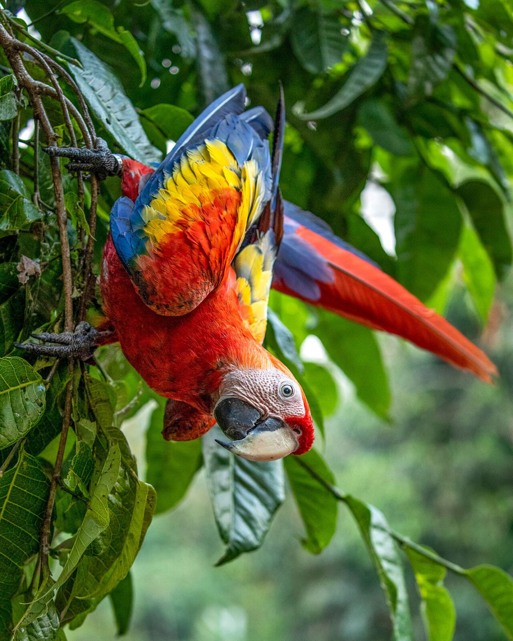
(1) What is the depth value of point (x=363, y=268)?
Solution: Looks like 133.4cm.
(2) Distance from point (x=22, y=394) to the scarlet macaw seen at (x=229, y=278)?
Solution: Around 35.0cm, point to point.
(3) Roughly how far is point (x=269, y=391) from point (x=257, y=259) in the actual scene?
Solution: 23.7cm
(4) depth of the scarlet macaw
Solution: About 116.1cm.
(5) How far is point (x=269, y=391) beyond point (x=22, y=394) as seen from the camera?
Solution: It's 14.8cm farther away.
